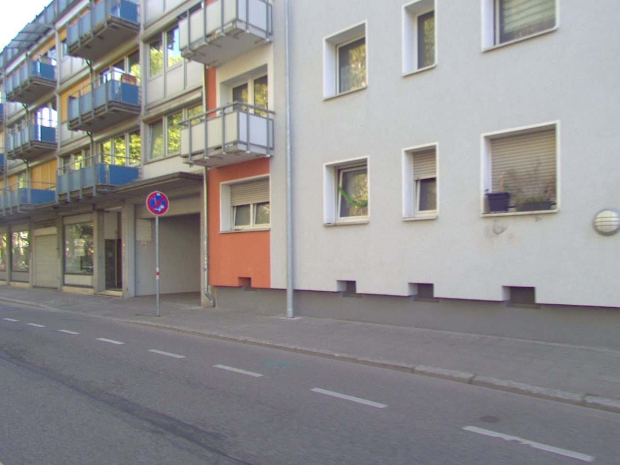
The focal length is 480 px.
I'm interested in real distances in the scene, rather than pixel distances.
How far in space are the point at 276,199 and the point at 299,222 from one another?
1027 millimetres

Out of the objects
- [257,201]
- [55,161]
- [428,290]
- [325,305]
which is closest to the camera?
[428,290]

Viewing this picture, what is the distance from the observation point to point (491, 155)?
27.2 ft

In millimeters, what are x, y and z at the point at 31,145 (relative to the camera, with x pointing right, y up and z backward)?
(-12309, 3715, -22691)

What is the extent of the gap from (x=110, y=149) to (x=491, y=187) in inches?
634

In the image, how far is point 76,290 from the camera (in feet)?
70.6

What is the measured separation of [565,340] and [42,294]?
21.8m

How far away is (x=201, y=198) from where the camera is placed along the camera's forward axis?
15596 mm

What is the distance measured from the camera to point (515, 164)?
8000 mm

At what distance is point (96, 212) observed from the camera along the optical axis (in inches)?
783

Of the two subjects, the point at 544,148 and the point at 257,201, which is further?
the point at 257,201

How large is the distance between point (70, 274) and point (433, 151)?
19.4 meters

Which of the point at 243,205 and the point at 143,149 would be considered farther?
the point at 143,149

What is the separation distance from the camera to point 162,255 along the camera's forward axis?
62.9ft

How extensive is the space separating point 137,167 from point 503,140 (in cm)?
1316

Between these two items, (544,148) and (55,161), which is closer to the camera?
(544,148)

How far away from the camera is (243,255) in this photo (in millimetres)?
12819

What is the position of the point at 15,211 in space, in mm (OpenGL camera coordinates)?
(-13196, 904, -22935)

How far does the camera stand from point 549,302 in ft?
23.6

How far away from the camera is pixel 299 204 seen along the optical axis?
1134 centimetres

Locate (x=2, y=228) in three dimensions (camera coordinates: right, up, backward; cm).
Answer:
(-1779, 22, -2963)

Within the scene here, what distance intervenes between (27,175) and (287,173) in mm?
19853

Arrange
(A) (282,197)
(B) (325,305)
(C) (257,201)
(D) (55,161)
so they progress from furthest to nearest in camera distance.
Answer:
(D) (55,161) > (C) (257,201) > (A) (282,197) > (B) (325,305)
